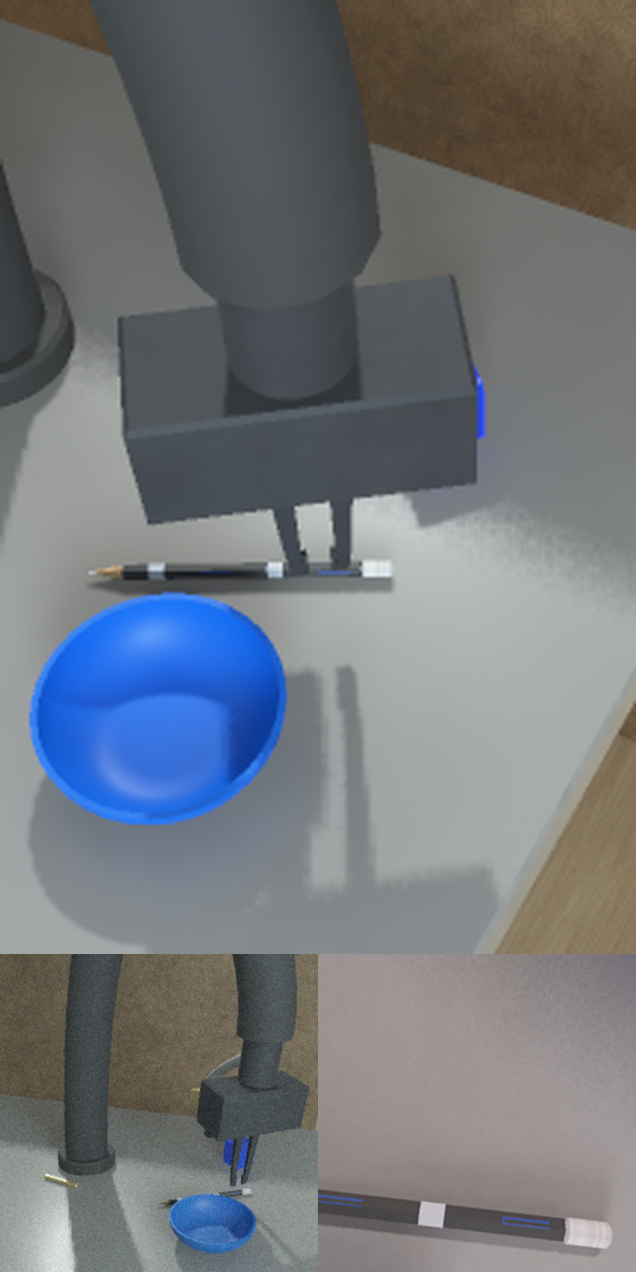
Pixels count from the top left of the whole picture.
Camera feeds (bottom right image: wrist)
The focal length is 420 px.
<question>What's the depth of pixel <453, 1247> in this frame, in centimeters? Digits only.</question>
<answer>13.0</answer>
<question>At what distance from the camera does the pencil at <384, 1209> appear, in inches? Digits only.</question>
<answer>4.7</answer>
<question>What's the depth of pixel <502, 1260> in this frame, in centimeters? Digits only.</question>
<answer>13.2</answer>
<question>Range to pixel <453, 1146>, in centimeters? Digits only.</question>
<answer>12.2</answer>
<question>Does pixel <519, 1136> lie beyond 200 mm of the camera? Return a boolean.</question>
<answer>false</answer>
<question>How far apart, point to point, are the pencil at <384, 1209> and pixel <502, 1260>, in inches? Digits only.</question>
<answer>1.6</answer>
